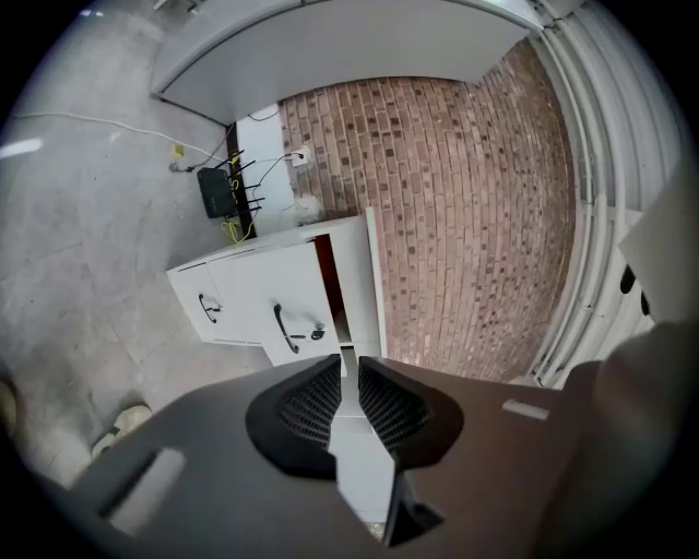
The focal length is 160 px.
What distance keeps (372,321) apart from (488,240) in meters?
0.963

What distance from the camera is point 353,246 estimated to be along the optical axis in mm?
327

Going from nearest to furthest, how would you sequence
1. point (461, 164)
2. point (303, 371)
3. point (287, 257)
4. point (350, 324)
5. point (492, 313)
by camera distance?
point (303, 371), point (287, 257), point (350, 324), point (461, 164), point (492, 313)

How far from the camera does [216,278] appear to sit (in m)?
0.409

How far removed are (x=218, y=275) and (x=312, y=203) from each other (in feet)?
2.070

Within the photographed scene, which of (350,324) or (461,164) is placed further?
(461,164)

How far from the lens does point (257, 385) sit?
61 millimetres

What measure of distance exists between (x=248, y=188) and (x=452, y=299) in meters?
1.430

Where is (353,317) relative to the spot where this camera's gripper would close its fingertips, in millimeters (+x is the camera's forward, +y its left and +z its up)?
(286, -2, -43)

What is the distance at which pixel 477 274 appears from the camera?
2.951 ft

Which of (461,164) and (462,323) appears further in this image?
(462,323)

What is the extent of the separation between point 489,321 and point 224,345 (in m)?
1.718

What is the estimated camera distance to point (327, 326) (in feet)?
0.947

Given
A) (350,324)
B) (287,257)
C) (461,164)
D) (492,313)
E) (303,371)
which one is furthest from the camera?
(492,313)

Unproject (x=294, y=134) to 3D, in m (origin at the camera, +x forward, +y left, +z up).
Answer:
(0.721, 0.303, 0.795)

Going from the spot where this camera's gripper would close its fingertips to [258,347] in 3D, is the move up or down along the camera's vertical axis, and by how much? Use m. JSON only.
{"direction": "down", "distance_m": 0.385}

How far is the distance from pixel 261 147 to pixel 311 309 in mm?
1014

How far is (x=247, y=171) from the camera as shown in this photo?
2.496 feet

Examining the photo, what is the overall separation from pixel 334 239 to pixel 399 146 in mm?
767

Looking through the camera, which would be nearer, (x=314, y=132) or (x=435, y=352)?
(x=314, y=132)

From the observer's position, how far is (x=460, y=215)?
2.601ft

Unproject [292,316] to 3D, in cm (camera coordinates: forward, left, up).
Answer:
(28.3, 10.2, -6.9)

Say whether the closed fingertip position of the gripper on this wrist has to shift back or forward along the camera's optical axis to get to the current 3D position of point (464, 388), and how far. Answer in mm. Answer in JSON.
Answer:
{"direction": "back", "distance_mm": 56}

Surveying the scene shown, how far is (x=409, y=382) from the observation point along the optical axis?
67mm

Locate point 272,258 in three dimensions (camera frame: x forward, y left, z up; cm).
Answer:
(24.3, 11.9, 3.0)

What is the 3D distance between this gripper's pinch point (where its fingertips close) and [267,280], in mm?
214

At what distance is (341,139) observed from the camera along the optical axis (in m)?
0.718
